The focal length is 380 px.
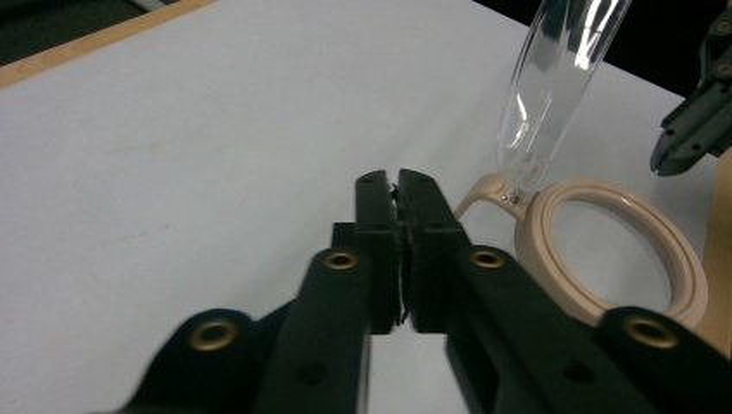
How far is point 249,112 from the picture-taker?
306 mm

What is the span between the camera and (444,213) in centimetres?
9.1

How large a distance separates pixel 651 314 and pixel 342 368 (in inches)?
2.04

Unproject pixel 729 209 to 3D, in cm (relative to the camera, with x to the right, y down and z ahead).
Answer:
(32.6, 0.2, 33.4)

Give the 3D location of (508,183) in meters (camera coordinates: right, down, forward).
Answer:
(0.067, -0.011, 0.177)

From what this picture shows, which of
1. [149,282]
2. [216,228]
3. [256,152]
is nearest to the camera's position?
[149,282]

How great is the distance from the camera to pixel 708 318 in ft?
0.852

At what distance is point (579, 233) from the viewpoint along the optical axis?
0.291 meters

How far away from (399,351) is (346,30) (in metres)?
0.336

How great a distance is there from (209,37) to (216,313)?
0.368m

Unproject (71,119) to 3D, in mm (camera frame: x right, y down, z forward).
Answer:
(-215, -64, 272)

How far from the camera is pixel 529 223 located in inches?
6.66

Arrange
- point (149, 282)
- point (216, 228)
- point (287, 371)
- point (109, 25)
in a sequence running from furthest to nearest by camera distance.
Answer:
point (109, 25)
point (216, 228)
point (149, 282)
point (287, 371)

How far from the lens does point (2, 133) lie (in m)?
0.255

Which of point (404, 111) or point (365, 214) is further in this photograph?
point (404, 111)

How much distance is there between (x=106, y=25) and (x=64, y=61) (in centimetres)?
149.2

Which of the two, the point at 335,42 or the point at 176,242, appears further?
the point at 335,42

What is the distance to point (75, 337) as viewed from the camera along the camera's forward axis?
0.190 meters

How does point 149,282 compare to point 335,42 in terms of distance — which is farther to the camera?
point 335,42

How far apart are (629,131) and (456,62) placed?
7.44 inches

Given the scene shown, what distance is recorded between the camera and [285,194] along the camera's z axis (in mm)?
265

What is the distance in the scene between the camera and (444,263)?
83mm

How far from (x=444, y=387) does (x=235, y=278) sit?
0.443 feet
